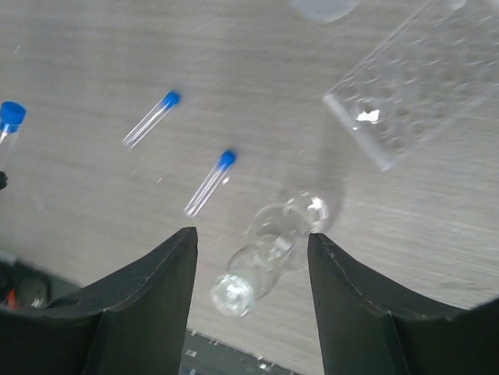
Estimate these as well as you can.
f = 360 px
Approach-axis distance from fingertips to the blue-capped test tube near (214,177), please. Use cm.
16.4 centimeters
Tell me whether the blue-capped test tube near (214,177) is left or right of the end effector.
Left
